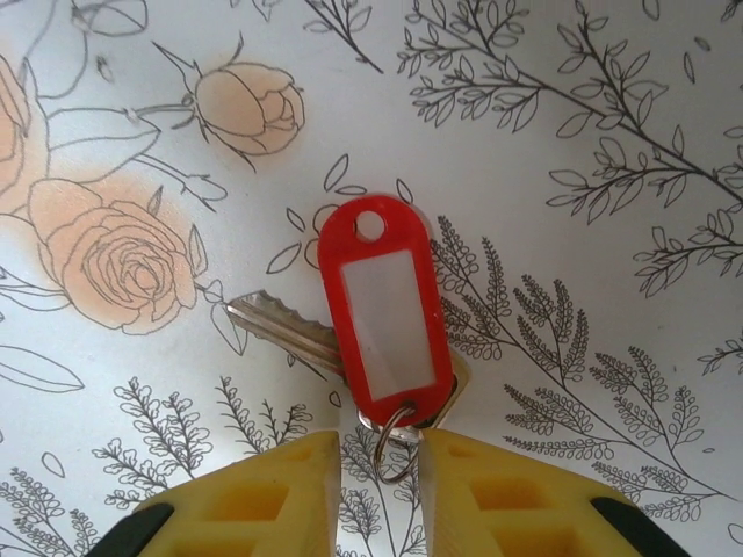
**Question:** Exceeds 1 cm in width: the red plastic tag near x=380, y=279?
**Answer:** yes

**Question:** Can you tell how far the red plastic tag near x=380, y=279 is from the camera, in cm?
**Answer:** Around 9.2 cm.

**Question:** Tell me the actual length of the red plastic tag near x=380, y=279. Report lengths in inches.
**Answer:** around 1.9 in

